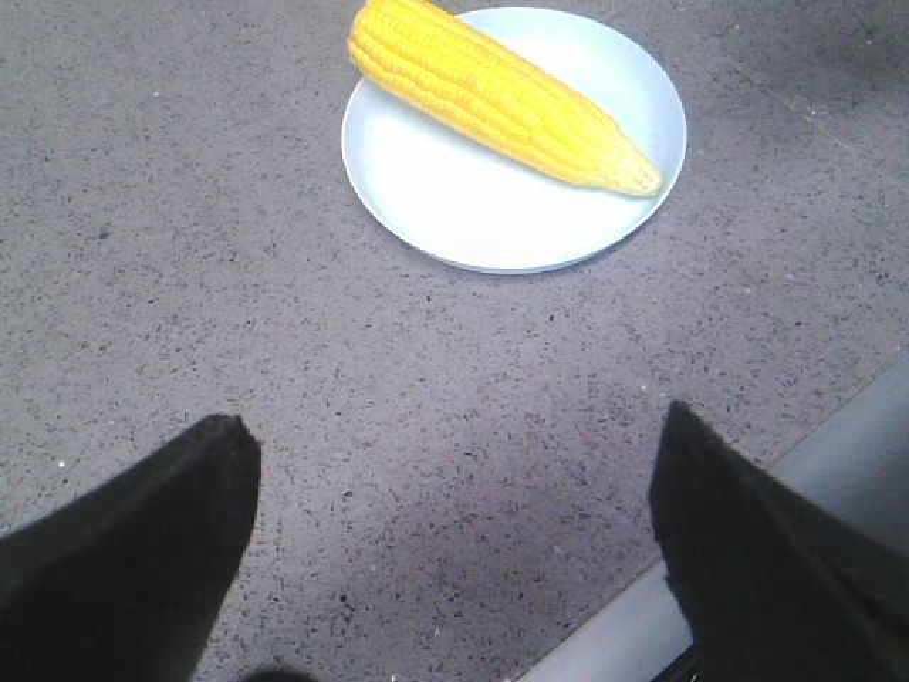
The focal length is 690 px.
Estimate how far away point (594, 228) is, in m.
0.36
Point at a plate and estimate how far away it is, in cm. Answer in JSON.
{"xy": [465, 205], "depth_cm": 36.8}
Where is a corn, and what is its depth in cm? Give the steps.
Location: (415, 49)
Edges: (484, 142), (530, 63)
Apparent span = sqrt((530 - 484)^2 + (142 - 63)^2) = 91 px
Physical span: about 4.5 cm
Depth = focal length * physical span / apparent span = 690 * 4.5 / 91 = 34.1 cm
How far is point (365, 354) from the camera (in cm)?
33.4
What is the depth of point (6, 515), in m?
0.31
